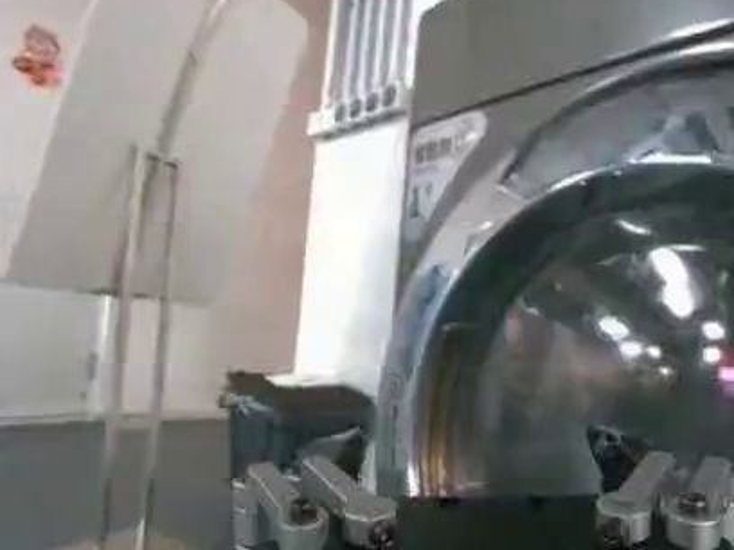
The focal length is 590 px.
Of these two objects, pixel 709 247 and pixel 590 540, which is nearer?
pixel 590 540

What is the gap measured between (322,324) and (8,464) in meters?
1.32

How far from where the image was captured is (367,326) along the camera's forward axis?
2024mm

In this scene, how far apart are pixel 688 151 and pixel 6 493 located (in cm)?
232.1

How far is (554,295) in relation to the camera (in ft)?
1.56

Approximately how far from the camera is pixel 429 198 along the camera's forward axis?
60.3 centimetres

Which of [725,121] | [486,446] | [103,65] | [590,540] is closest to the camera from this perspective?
[590,540]

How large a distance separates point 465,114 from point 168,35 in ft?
3.87

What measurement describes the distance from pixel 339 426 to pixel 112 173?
943 mm

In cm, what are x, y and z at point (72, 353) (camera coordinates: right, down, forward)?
(-152.0, 41.5, 328.7)

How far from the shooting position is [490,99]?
54.2cm

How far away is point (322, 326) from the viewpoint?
225.6 centimetres

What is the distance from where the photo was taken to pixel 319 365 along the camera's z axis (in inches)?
89.01

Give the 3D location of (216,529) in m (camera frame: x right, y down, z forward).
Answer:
(-0.440, 0.757, 1.785)

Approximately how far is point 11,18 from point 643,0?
11.438 feet

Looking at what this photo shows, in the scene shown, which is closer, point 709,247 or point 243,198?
point 709,247

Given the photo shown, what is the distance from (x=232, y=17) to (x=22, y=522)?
5.044 ft

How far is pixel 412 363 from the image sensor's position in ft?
1.75

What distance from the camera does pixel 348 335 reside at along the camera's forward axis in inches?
83.24

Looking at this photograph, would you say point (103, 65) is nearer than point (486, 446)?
No

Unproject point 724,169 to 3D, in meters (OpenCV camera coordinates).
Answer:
(0.233, -0.069, 0.356)

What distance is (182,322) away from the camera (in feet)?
11.24

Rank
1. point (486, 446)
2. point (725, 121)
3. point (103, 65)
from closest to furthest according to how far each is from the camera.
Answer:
point (725, 121) < point (486, 446) < point (103, 65)
